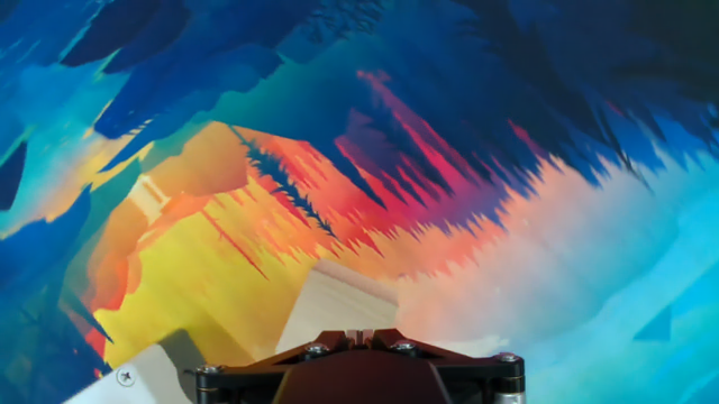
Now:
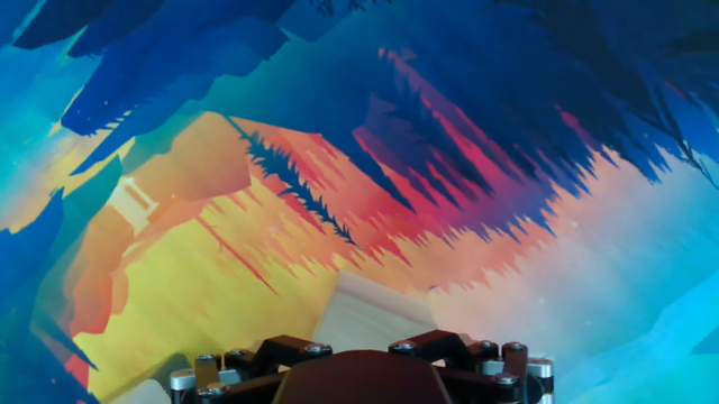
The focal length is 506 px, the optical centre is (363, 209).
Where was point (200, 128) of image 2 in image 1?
[207, 135]
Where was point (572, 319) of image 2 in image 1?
[525, 307]
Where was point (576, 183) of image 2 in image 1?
[527, 187]
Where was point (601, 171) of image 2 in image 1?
[548, 176]
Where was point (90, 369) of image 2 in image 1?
[106, 341]
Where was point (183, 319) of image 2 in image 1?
[187, 298]
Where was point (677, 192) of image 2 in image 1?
[617, 196]
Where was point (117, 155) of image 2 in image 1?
[137, 156]
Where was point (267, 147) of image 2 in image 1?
[263, 152]
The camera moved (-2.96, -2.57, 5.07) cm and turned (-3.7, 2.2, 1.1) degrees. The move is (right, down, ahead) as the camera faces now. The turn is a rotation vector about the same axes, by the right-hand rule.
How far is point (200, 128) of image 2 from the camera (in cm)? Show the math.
Same point in image 1: (207, 135)
Lens distortion: small
Without the rotation = (207, 135) rotated by (3.7, -2.2, -1.1) degrees = (182, 103)
Shift in y = 103 - 128 = -25 px
Pixels from centre = 103 - 209 = -106 px
Depth = (focal length * move down - pixels from centre * move ahead) / shift = (506 * (-2.57) - (-106) * 5.07) / (-25) = (-1300.42 - (-537.42)) / (-25) = -763 / (-25) = 30.5 cm
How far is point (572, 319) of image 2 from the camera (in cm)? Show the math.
Same point in image 1: (525, 307)
Lens distortion: small
Without the rotation = (525, 307) rotated by (3.7, -2.2, -1.1) degrees = (504, 270)
Shift in x = 504 - 572 = -68 px
Pixels from centre = 504 - 363 = 141 px
Depth = (focal length * move right - pixels from centre * move ahead) / shift = (506 * (-2.96) - 141 * 5.07) / (-68) = (-1497.76 - 714.87) / (-68) = -2212.63 / (-68) = 32.5 cm
